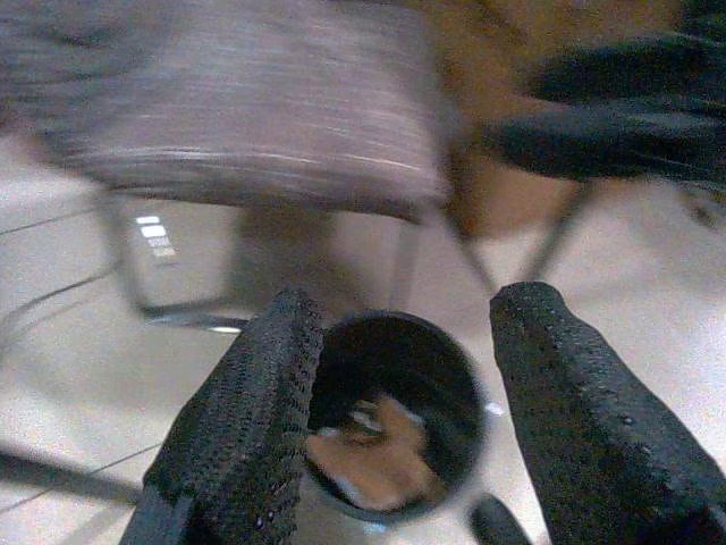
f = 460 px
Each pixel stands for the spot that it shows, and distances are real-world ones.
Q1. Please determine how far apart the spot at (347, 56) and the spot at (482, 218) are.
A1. ~44.1 cm

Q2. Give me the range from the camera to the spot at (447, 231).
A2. ~95.2 cm

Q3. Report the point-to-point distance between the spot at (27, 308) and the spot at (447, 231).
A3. ~79.6 cm

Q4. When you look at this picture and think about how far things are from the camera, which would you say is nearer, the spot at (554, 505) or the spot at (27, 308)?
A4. the spot at (554, 505)

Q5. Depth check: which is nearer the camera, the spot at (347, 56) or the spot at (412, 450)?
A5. the spot at (347, 56)

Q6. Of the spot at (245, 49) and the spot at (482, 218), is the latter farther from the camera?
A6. yep

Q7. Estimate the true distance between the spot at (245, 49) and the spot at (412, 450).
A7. ~59.9 cm

